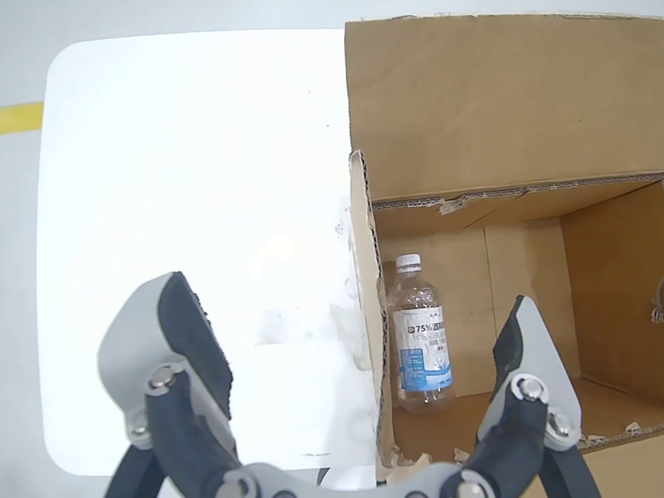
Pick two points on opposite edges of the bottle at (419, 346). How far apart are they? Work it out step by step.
Actual size: about 18.5 cm
Edges: (410, 254), (427, 412)
Apparent size = sqrt((427 - 410)^2 + (412 - 254)^2) = 159 px
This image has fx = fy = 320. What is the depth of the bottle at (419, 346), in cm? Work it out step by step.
Distance = focal length * actual size / apparent size = 320 * 18.5 / 159 = 37.2 cm
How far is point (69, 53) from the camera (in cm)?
40.4
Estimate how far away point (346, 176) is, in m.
0.422
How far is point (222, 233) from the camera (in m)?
0.411
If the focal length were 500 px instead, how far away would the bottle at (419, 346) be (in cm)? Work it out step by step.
Distance = focal length * actual size / apparent size = 500 * 18.5 / 159 = 58.2 cm
